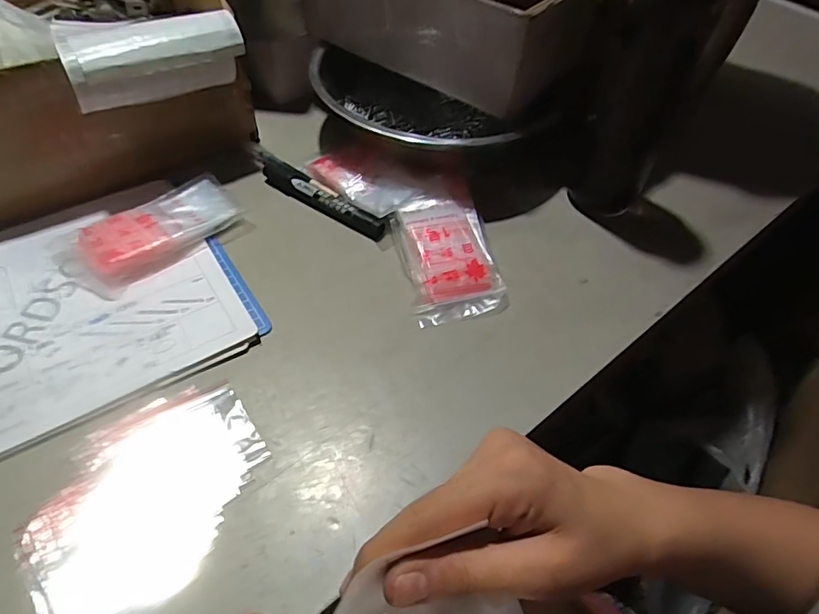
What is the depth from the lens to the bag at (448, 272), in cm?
43.0
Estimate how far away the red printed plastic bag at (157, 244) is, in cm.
42.9
